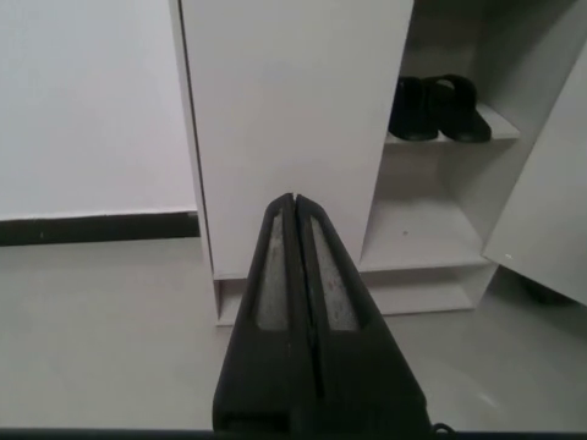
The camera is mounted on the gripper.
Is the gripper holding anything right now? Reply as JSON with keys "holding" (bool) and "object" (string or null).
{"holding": false, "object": null}
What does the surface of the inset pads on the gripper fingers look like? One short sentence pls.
The pads are grey with a speckled, rough-looking texture.
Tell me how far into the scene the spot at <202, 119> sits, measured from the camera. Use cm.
The distance from the camera to the spot at <202, 119> comes out to 48 cm.
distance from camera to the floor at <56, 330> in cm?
The z-distance from the camera to the floor at <56, 330> is 73 cm.
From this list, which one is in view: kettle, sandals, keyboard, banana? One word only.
Sandals
